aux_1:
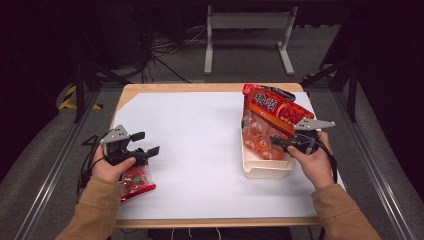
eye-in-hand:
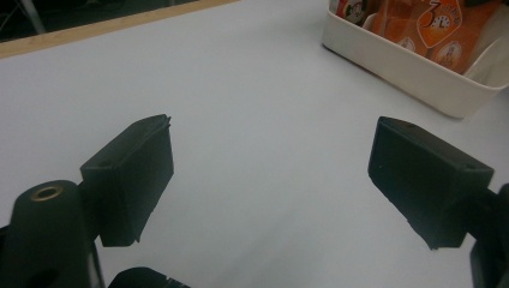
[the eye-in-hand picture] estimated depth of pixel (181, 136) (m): 0.234
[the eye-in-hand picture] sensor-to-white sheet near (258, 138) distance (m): 0.244
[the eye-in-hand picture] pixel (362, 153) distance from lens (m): 0.249
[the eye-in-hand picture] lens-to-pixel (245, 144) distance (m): 0.237
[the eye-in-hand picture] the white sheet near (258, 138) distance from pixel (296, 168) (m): 0.046
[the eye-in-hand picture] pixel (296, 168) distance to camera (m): 0.226
